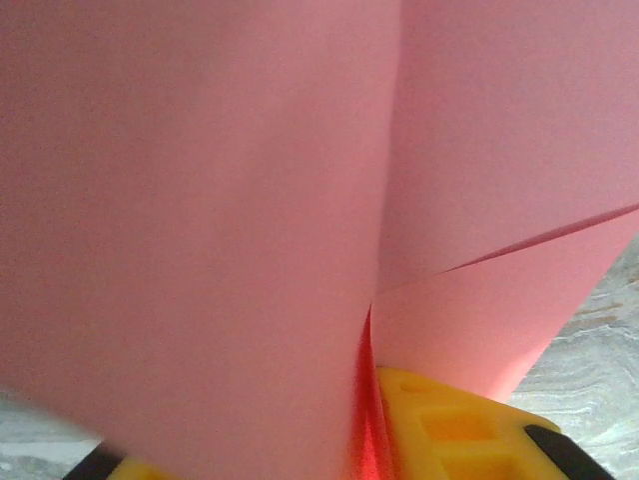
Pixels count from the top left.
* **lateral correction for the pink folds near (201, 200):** left: 0.9 in
